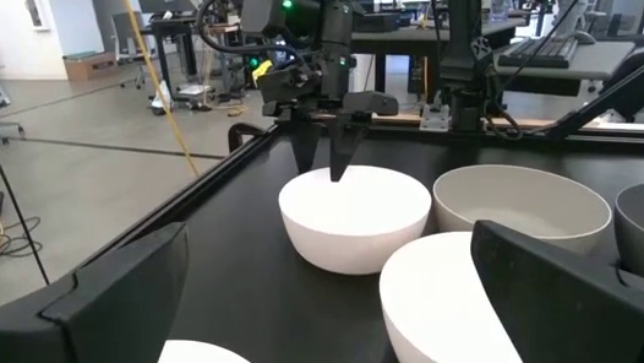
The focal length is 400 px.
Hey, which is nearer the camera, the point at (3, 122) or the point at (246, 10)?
The point at (246, 10).
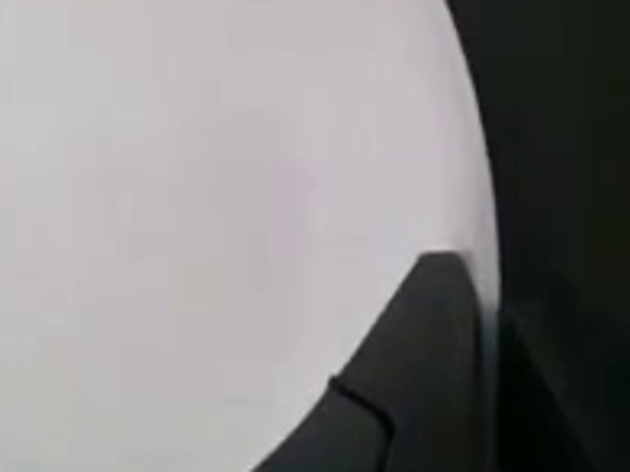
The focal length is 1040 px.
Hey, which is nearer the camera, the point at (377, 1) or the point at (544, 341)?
The point at (544, 341).
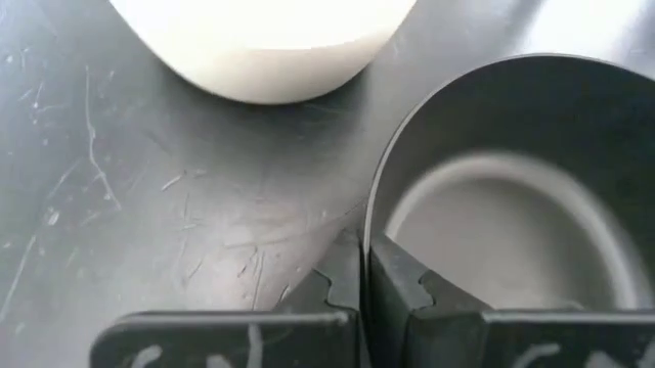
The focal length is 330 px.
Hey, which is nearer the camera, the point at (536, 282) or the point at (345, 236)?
The point at (345, 236).
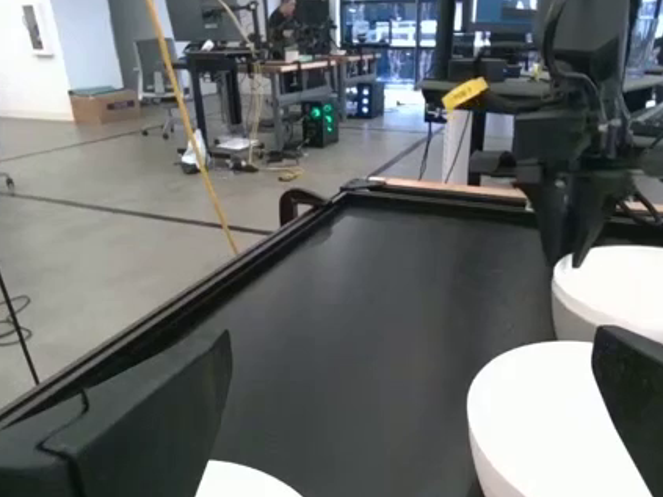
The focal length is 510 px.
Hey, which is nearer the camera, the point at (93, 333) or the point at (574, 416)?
The point at (574, 416).
